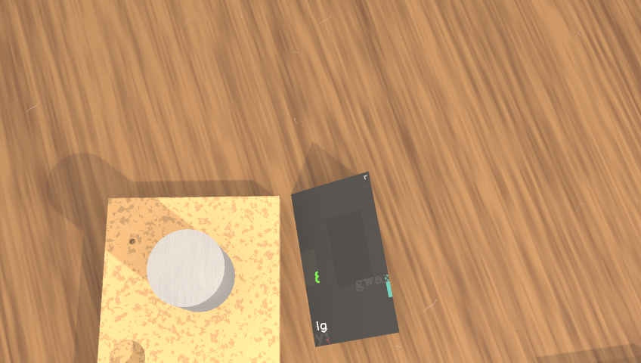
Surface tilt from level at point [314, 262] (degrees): 29 degrees
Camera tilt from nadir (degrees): 15 degrees
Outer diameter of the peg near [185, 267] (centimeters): 5 centimetres
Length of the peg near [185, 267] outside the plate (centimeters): 5 centimetres
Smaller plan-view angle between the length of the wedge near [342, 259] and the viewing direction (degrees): 11 degrees
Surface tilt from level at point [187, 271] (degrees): 0 degrees
